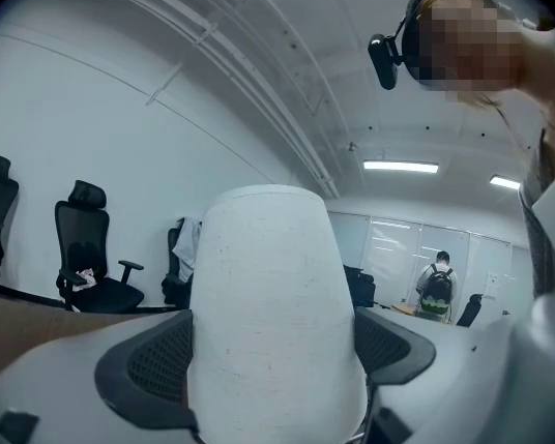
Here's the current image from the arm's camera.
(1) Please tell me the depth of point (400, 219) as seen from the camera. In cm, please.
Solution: ~287.8 centimeters
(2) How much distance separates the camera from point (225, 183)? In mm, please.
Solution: ~1893 millimeters
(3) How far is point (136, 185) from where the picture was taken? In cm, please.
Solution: ~113.6 centimeters
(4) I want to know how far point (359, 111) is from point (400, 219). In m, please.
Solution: ~2.300 meters
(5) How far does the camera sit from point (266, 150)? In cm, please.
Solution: ~242.5 centimeters
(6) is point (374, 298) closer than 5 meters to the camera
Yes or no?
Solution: yes
